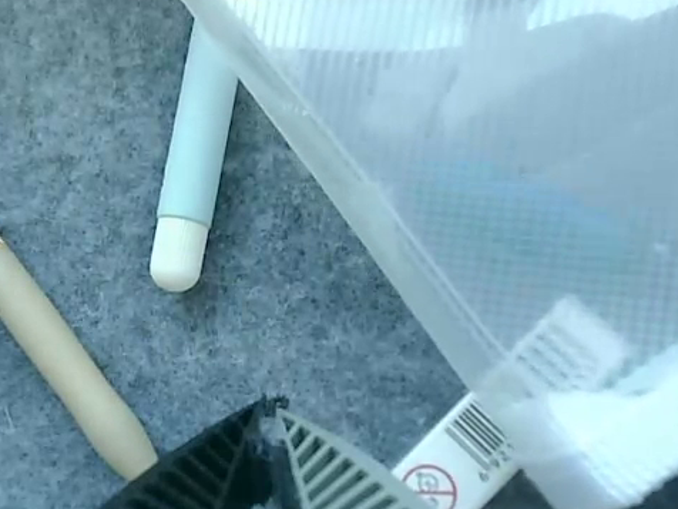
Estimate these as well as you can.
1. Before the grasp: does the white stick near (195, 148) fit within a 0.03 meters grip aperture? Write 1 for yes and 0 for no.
1
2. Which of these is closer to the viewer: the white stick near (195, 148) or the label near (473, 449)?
The label
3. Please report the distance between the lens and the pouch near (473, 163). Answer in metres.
0.129 meters
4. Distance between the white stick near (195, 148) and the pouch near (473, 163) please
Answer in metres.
0.057 meters
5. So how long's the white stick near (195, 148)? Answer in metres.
0.054 meters
